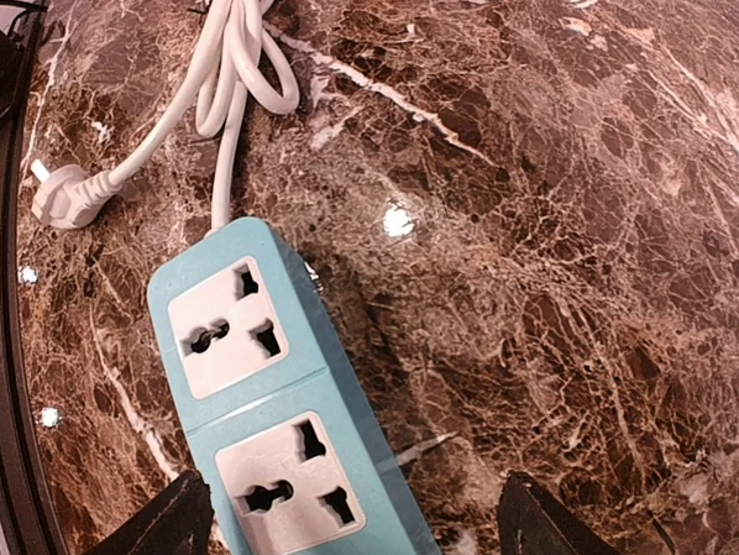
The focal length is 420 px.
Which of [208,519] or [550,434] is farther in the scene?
[550,434]

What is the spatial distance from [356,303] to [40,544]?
19.9cm

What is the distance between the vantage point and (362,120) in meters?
0.168

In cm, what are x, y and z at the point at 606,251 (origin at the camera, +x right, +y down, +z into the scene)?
(8.2, -0.9, 13.1)

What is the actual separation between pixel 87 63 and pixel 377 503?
34.6 centimetres

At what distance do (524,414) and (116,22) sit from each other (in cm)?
38.0

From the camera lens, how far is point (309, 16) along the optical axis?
0.200 metres

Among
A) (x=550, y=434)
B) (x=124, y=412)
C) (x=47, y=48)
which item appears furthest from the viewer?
(x=47, y=48)

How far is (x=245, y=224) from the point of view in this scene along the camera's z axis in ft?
0.414

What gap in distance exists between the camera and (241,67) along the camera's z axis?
0.468 feet

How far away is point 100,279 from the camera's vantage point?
0.564 ft

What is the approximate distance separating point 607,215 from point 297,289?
0.361 feet

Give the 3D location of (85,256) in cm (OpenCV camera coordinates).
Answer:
(-14.1, -1.1, 17.9)

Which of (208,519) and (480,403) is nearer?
(208,519)

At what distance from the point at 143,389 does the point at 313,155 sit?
0.387 feet

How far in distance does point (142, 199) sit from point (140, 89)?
8.8 cm

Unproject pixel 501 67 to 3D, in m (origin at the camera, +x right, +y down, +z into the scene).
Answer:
(0.058, -0.092, 0.164)

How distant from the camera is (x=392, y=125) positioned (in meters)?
0.164

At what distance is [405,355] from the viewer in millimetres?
135

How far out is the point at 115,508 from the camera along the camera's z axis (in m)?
0.135

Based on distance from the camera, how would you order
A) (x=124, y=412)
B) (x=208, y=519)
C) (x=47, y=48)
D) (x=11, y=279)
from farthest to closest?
(x=47, y=48) → (x=11, y=279) → (x=124, y=412) → (x=208, y=519)

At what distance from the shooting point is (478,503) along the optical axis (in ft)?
0.378

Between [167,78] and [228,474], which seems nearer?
[228,474]
